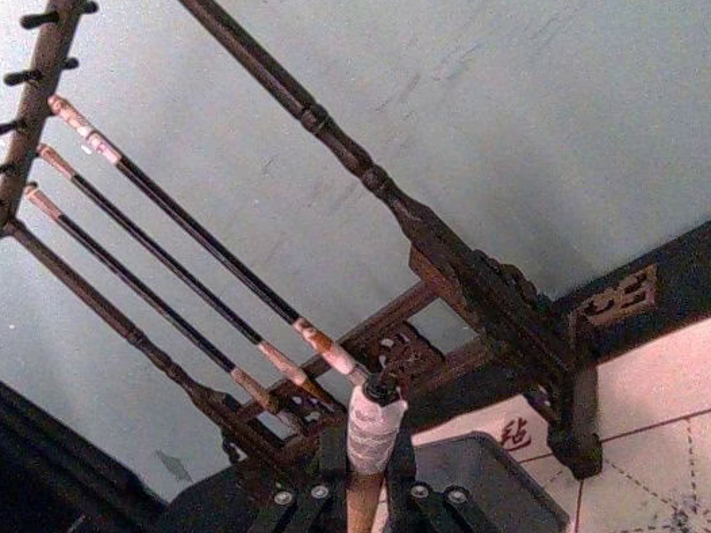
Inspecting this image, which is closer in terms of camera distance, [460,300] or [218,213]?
[460,300]

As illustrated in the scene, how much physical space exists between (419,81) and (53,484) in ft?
2.982

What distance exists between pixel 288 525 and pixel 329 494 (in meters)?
0.018

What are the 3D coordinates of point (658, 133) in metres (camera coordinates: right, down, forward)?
(0.171, -0.075, 0.303)

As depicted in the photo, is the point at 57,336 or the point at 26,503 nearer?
the point at 57,336

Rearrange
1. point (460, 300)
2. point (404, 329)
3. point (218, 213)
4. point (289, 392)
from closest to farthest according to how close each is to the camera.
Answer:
1. point (460, 300)
2. point (404, 329)
3. point (289, 392)
4. point (218, 213)

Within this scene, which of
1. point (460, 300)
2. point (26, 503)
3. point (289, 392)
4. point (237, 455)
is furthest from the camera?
point (26, 503)

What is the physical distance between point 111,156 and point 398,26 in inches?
7.23

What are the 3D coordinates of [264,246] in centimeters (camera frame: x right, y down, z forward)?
(-8.1, -1.7, 47.3)

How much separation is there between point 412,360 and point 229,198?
22.8 cm

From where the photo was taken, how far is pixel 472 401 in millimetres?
369

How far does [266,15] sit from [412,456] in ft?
0.986

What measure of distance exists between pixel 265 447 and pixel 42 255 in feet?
0.734

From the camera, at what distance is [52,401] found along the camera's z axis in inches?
34.11

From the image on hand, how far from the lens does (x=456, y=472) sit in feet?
0.708

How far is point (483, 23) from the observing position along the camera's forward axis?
304 millimetres

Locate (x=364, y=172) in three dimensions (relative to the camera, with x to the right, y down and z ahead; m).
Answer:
(0.004, -0.045, 0.256)

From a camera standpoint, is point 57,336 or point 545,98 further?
point 57,336

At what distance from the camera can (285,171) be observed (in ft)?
1.366

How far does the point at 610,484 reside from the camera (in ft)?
0.761

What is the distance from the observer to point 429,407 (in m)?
0.409

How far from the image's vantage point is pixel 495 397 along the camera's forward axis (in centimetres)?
35.1

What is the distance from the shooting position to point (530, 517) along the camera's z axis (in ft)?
0.728
